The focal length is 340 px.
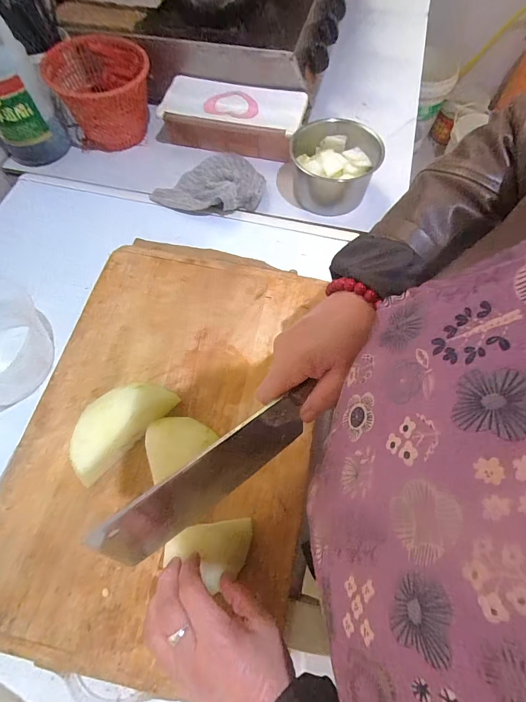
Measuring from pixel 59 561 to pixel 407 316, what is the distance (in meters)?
0.408

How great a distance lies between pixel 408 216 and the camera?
27.3 centimetres

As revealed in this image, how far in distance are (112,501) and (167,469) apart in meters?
0.115

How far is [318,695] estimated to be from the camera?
9.76 inches

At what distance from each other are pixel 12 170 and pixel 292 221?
60.0cm

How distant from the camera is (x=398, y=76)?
0.894 m

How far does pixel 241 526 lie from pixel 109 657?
16.7 centimetres

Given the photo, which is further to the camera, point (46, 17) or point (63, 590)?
point (46, 17)

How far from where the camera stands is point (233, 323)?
18.57 inches

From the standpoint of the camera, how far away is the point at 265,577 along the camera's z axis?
1.136 ft

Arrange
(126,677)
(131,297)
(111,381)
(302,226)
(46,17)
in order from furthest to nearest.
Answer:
(46,17) → (302,226) → (131,297) → (111,381) → (126,677)

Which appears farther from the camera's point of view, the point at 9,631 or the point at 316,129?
the point at 316,129

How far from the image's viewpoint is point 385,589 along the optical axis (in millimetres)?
152

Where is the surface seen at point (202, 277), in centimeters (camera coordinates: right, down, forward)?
(-8.9, -10.7, 50.2)

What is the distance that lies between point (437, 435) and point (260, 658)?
22.5 cm

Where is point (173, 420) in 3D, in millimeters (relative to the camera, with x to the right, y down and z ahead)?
(-105, 82, 400)

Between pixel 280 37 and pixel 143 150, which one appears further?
pixel 280 37

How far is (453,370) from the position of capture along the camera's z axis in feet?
0.514

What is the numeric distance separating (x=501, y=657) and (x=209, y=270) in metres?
0.480

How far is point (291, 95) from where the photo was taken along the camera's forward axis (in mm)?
668

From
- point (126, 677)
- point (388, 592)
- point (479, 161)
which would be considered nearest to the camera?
point (388, 592)

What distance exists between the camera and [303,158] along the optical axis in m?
0.616

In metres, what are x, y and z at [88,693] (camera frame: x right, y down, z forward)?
(-0.166, 0.326, 0.325)
